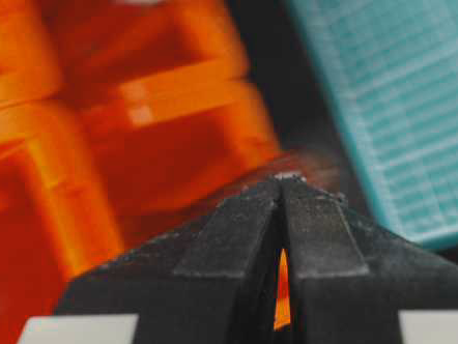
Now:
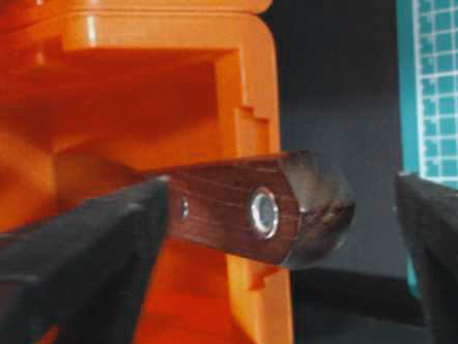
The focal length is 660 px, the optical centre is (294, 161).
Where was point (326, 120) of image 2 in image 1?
[290, 148]
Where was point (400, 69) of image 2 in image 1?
[335, 94]
